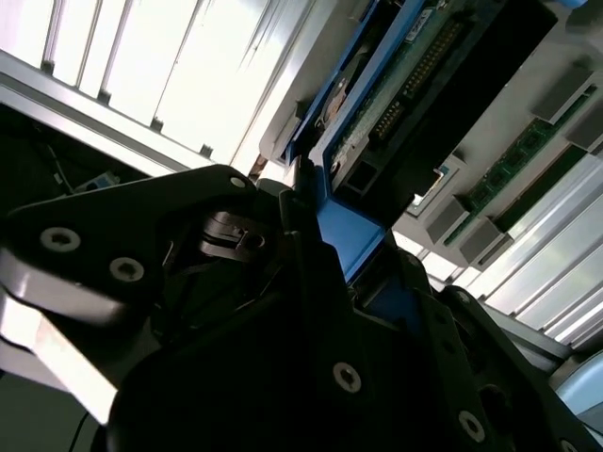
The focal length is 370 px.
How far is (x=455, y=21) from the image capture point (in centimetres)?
10.9

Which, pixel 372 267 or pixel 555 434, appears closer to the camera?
pixel 555 434

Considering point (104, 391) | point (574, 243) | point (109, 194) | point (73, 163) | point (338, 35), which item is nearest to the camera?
point (104, 391)

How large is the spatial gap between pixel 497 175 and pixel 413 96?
185mm

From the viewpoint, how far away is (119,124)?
10.76 inches

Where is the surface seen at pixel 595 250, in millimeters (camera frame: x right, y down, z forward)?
(255, 22, 318)

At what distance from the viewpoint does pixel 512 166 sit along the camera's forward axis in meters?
0.26

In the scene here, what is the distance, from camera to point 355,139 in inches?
5.29

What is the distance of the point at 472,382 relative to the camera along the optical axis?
3.13 inches

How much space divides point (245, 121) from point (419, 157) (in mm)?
181

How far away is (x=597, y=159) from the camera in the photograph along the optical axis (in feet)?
0.92

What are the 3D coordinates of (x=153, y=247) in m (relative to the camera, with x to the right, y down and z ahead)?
(-0.030, 0.005, 0.076)

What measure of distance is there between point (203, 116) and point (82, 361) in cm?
23.3

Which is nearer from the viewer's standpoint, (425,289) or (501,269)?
(425,289)

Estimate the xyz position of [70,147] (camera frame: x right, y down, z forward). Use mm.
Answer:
(-710, -237, 1139)

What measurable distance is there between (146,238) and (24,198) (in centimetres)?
144.6

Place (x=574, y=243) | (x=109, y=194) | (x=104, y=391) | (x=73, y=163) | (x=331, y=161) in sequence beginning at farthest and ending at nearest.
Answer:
(x=73, y=163), (x=574, y=243), (x=331, y=161), (x=109, y=194), (x=104, y=391)

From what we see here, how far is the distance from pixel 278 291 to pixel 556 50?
0.836ft

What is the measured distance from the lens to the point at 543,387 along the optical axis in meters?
0.10

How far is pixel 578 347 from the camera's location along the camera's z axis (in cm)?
37.4

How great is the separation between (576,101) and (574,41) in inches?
1.47

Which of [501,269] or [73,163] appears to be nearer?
[501,269]

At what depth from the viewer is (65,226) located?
7.0 centimetres
